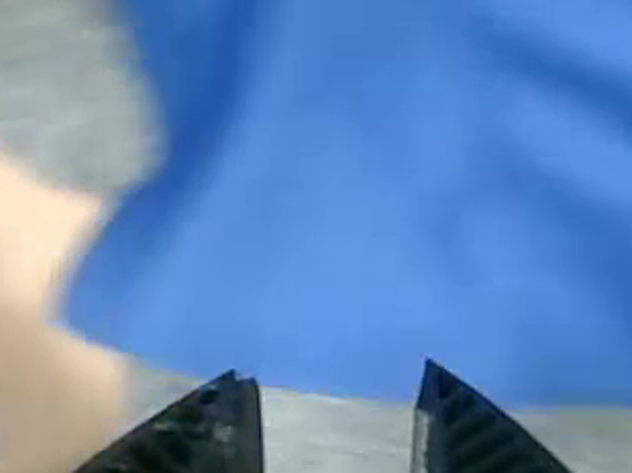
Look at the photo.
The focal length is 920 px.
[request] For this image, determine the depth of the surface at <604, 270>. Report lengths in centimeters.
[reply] Approx. 20.9 cm.
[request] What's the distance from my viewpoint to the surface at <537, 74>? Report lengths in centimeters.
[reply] Approx. 19.1 cm.
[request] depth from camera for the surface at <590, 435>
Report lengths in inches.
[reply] Approx. 9.0 in.
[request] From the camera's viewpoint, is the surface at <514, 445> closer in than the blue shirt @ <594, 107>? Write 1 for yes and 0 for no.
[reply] 1
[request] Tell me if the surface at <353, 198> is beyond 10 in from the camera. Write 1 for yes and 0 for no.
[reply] 0
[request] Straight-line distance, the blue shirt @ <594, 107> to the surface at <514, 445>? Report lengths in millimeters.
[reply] Approx. 101 mm.
